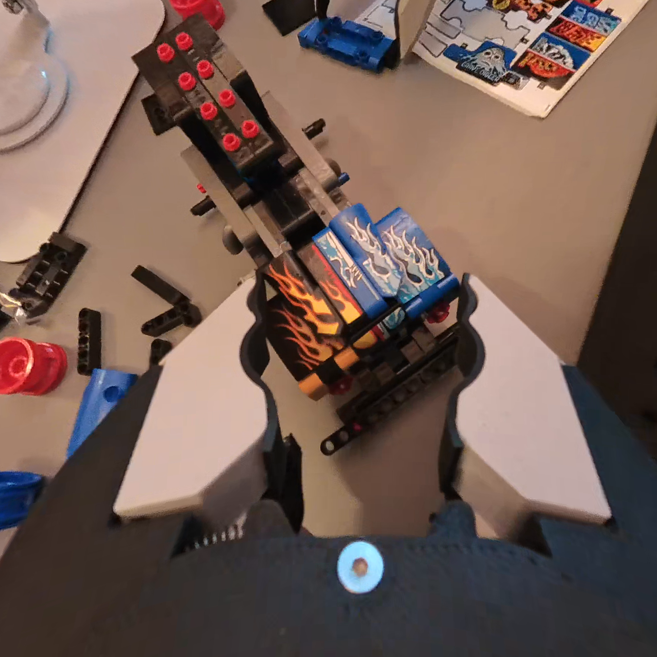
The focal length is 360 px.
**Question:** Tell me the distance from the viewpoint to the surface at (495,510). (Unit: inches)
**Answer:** I'd say 2.5 in.

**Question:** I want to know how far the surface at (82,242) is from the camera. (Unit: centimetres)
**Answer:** Maybe 24.6 cm.

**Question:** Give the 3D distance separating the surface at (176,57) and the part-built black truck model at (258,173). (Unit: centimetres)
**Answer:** Close to 5.4 cm.

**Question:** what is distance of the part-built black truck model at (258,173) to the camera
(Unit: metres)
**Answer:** About 0.134 m.

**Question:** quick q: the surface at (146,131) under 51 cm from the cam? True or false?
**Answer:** True

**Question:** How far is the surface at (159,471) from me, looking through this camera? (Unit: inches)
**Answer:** Its depth is about 2.7 in.

